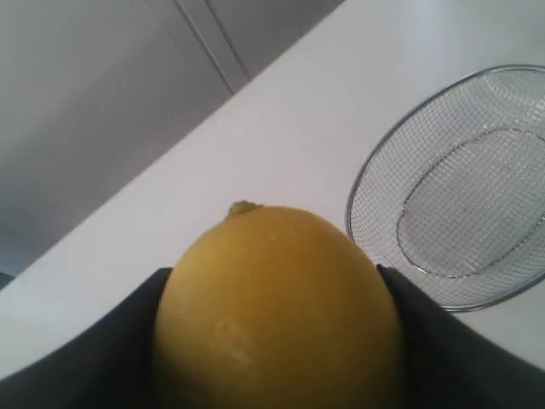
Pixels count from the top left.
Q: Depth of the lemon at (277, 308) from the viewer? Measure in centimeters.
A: 8.4 centimeters
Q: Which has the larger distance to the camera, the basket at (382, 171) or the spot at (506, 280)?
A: the basket at (382, 171)
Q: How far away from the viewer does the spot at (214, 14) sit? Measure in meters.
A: 1.038 meters
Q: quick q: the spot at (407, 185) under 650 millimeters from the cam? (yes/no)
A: yes
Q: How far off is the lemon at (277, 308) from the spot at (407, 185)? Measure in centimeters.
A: 46.2 centimeters
